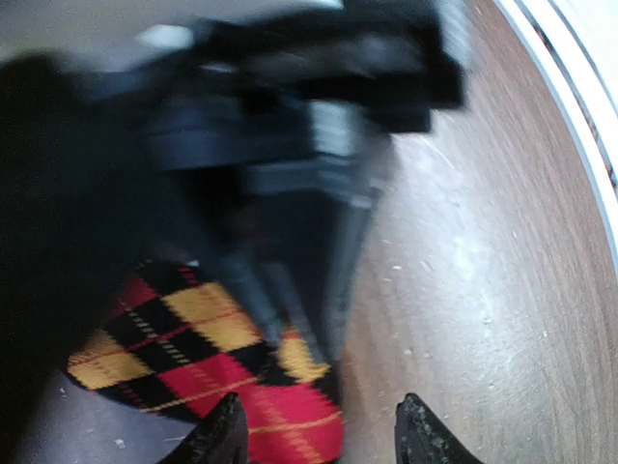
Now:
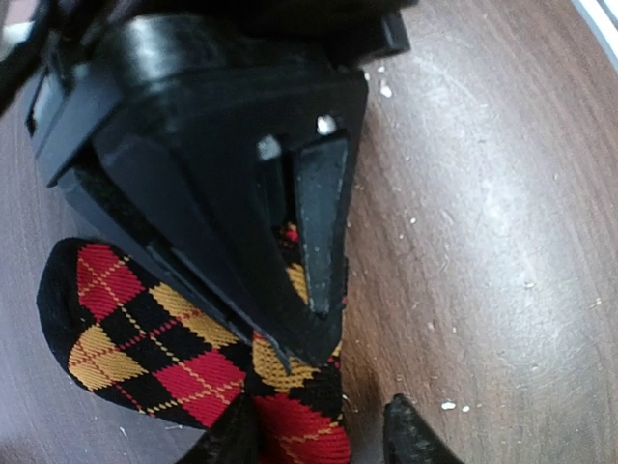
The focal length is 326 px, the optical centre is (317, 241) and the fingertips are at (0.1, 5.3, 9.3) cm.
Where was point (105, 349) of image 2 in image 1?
[111, 350]
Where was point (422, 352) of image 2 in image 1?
[400, 372]
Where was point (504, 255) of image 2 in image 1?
[468, 297]
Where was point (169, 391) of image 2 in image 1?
[175, 389]
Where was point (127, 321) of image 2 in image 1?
[135, 325]
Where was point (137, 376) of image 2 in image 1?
[142, 376]
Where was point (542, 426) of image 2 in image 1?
[498, 435]
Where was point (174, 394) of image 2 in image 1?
[180, 393]
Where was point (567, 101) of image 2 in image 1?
[530, 170]
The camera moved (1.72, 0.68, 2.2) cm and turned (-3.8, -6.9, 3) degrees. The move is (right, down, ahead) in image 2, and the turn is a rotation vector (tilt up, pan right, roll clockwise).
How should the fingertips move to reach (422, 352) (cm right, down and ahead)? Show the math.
In image 1: (400, 372)
Lens distortion: large, but it has little effect on this depth
Without the rotation = (400, 372) rotated by (3.8, 6.9, -3) degrees = (447, 347)
Shift in x = 447 − 422 = 25 px
Pixels from centre = 447 − 317 = 130 px
Depth = (focal length × move right − pixels from centre × move ahead) ÷ shift = (326 × 1.72 − 130 × 2.2) ÷ 25 = (560.72 − 286) ÷ 25 = 274.72 ÷ 25 = 11.0 cm
Right of the camera ≈ 3.8 cm
Down from the camera ≈ 4.0 cm
Offset = (right, down, depth) − fingertips = (3.8, 4.0, 11.0) − (0.1, 5.3, 9.3) = (3.7, -1.3, 1.7) cm
Between the fingers? no
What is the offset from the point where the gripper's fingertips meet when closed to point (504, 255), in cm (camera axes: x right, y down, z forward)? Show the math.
In image 1: (468, 297)
Lens distortion: too large to triangulate
Estimated depth ≈ 9.8 cm
Right of the camera ≈ 6.4 cm
Down from the camera ≈ 0.5 cm
Offset = (right, down, depth) − fingertips = (6.4, 0.5, 9.8) − (0.1, 5.3, 9.3) = (6.3, -4.8, 0.5) cm
Between the fingers? no
